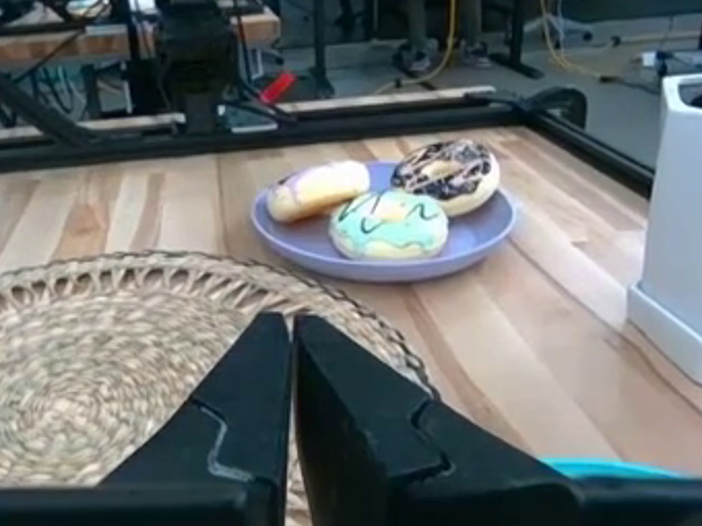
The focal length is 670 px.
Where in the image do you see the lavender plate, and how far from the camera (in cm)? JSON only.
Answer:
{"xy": [469, 244], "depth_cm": 49.9}

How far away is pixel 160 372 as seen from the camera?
36.7 centimetres

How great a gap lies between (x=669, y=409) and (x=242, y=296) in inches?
9.73

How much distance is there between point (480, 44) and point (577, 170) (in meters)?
3.738

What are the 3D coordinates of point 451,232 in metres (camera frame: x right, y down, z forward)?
(0.071, -0.023, 0.517)

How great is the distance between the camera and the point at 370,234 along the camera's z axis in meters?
0.471

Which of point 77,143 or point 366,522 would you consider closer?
point 366,522

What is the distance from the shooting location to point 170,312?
42.4 cm

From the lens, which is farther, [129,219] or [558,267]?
[129,219]

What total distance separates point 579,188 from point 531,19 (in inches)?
156.96

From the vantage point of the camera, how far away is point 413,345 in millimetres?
404

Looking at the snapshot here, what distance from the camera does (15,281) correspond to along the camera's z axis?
0.453 meters

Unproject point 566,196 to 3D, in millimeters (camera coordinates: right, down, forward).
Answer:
(178, -57, 603)

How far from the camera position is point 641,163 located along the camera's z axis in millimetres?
635

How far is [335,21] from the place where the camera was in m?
3.910

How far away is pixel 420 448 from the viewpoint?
6.7 cm

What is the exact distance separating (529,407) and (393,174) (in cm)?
25.8

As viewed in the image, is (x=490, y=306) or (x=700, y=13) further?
(x=700, y=13)
